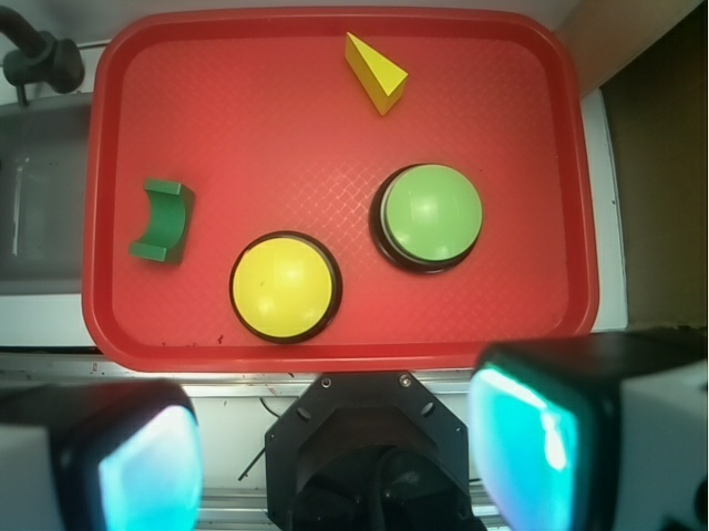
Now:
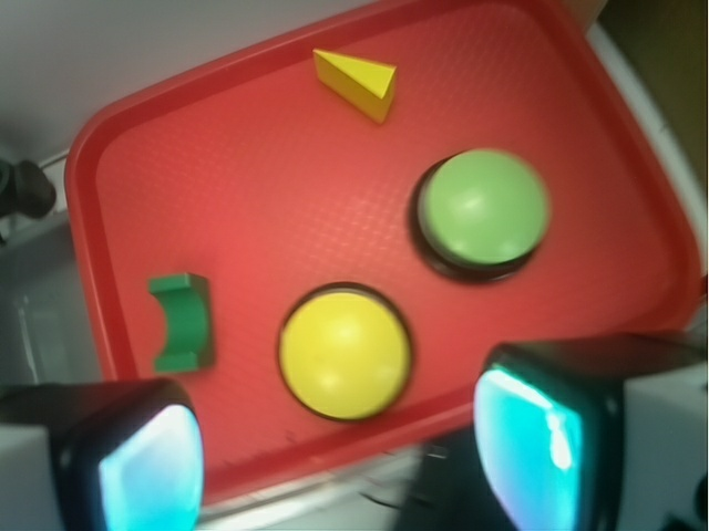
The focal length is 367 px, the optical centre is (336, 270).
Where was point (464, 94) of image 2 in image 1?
[458, 115]
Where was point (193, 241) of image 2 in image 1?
[192, 158]
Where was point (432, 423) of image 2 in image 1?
[334, 363]
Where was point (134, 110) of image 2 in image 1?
[177, 26]
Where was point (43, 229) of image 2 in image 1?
[63, 103]
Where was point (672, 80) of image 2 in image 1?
[638, 165]
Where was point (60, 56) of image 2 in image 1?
out of view
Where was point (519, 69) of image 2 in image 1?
[511, 110]
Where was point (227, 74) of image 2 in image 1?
[268, 24]
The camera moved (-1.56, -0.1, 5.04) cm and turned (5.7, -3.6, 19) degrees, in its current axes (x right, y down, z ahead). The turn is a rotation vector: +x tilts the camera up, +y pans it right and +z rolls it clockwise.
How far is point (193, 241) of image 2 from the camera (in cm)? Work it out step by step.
In image 1: (192, 158)
Lens distortion: small
With the camera's turn undone = (192, 158) rotated by (-5.7, 3.6, -19) degrees = (199, 245)
Parallax in x = 199 - 193 = 6 px, too small to triangulate
Depth by eye: about 27.2 cm
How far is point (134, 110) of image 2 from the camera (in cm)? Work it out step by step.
In image 1: (177, 26)
Lens distortion: too large to triangulate
Depth by eye: about 28.2 cm
